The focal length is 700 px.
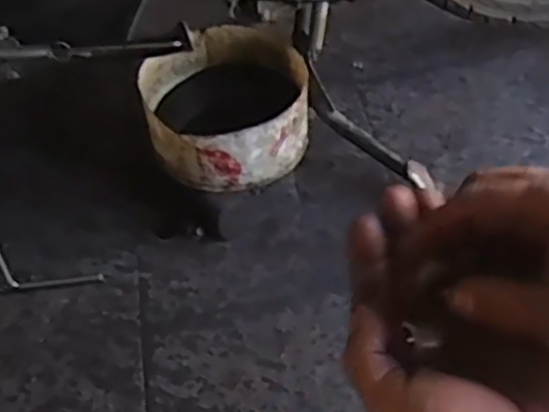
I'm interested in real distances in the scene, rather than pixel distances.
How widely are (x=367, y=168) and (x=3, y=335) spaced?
0.43 meters

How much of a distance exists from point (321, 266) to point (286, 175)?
0.11m

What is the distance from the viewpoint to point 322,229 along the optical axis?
2.588ft

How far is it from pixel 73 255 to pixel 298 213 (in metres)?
0.25

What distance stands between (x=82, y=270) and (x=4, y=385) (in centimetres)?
14.1

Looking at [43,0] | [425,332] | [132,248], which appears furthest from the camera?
[132,248]

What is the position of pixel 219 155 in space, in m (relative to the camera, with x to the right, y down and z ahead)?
(-0.055, -0.051, 0.708)

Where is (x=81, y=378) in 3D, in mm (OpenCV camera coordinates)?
(-188, 169, 695)

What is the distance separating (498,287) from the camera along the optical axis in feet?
1.01

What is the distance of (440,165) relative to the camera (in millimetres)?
815

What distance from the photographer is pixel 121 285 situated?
2.484ft

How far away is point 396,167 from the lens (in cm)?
77.3

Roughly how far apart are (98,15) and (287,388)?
1.273 feet

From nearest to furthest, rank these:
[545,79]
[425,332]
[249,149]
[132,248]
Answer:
[425,332], [249,149], [132,248], [545,79]

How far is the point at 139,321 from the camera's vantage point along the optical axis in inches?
28.64

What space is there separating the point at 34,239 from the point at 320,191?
0.33 meters

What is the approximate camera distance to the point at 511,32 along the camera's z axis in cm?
92.1

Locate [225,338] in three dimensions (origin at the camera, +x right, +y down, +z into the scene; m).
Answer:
(-0.050, 0.133, 0.709)

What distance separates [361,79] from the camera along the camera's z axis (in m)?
0.91

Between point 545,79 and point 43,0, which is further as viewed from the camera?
point 545,79

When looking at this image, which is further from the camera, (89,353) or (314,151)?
(314,151)

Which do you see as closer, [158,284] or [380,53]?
[158,284]

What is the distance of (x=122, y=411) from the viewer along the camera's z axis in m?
0.67
